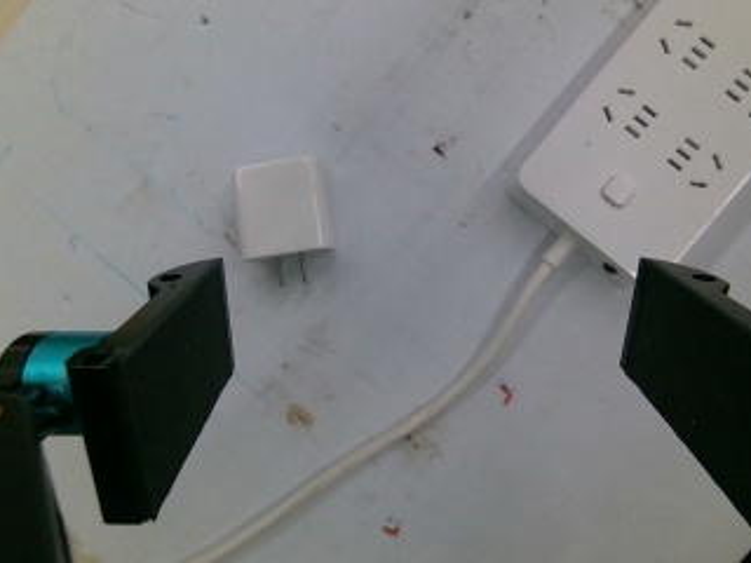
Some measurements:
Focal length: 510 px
(1) Across the image, toward the long white power strip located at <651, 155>, which way does the small white plastic charger block located at <280, 186> need to go? Left or right? Return JSON.
Solution: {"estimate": "right"}
(2) Is the width of the small white plastic charger block located at <280, 186> under 9.6 centimetres? Return JSON.
Solution: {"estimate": true}
